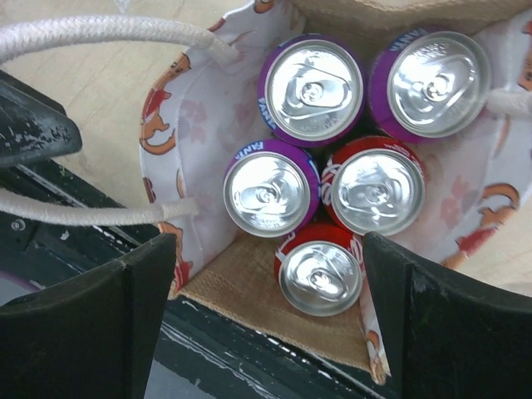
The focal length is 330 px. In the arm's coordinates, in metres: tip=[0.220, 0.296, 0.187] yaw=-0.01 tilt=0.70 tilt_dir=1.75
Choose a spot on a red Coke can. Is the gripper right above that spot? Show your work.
Red Coke can: pixel (318, 263)
Spot straight below the gripper: (283, 211)
Offset right in the picture: about 0.021 m
Offset up in the picture: about -0.036 m
Picture right, in the arm's axes = (cos(yaw), sin(yaw)) = (cos(-0.01), sin(-0.01)) = (1.000, -0.010)
Picture up, in the arm's axes = (-sin(yaw), cos(yaw)) = (0.010, 1.000)
Move = offset right * picture right + offset up * picture up = 0.021 * (1.000, -0.010) + (-0.036) * (0.010, 1.000) = (0.021, -0.036) m
Goal = tip + move = (0.220, 0.296) + (0.021, -0.036) = (0.241, 0.260) m
Distance to move = sqrt(0.021^2 + (-0.036)^2) = 0.042 m
Lined up (within 0.02 m)? 0.042 >= 0.02, so no
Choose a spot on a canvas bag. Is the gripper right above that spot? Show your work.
Canvas bag: pixel (200, 115)
Spot straight below the gripper: (283, 211)
Offset right in the picture: about -0.062 m
Offset up in the picture: about 0.059 m
Picture right, in the arm's axes = (cos(yaw), sin(yaw)) = (cos(-0.01), sin(-0.01)) = (1.000, -0.010)
Picture up, in the arm's axes = (-sin(yaw), cos(yaw)) = (0.010, 1.000)
Move = offset right * picture right + offset up * picture up = -0.062 * (1.000, -0.010) + 0.059 * (0.010, 1.000) = (-0.061, 0.060) m
Goal = tip + move = (0.220, 0.296) + (-0.061, 0.060) = (0.159, 0.356) m
Distance to move = sqrt((-0.061)^2 + 0.060^2) = 0.086 m
Lined up (within 0.02 m)? 0.086 >= 0.02, so no
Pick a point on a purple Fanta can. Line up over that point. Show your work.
Purple Fanta can: pixel (431, 79)
Spot straight below the gripper: (283, 211)
Offset right in the picture: about 0.079 m
Offset up in the picture: about 0.075 m
Picture right, in the arm's axes = (cos(yaw), sin(yaw)) = (cos(-0.01), sin(-0.01)) = (1.000, -0.010)
Picture up, in the arm's axes = (-sin(yaw), cos(yaw)) = (0.010, 1.000)
Move = offset right * picture right + offset up * picture up = 0.079 * (1.000, -0.010) + 0.075 * (0.010, 1.000) = (0.080, 0.074) m
Goal = tip + move = (0.220, 0.296) + (0.080, 0.074) = (0.300, 0.370) m
Distance to move = sqrt(0.080^2 + 0.074^2) = 0.109 m
Lined up before the move (within 0.02 m)? 0.109 >= 0.02, so no
